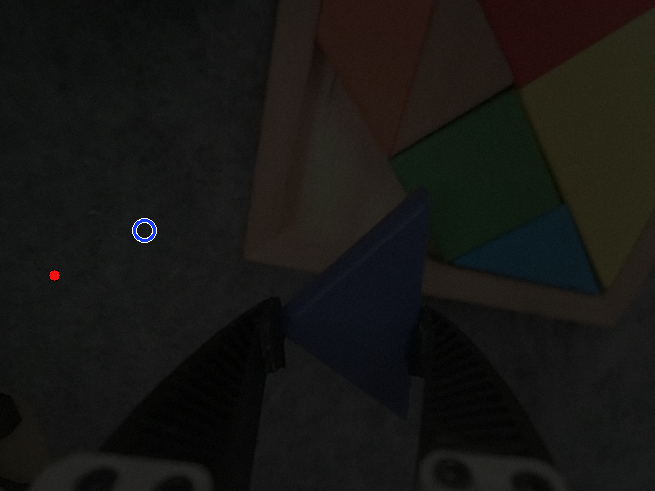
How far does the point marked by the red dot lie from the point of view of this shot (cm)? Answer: Maybe 15.2 cm.
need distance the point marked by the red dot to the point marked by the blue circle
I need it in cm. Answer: They're about 3.6 cm apart.
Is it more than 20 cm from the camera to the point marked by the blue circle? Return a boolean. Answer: false
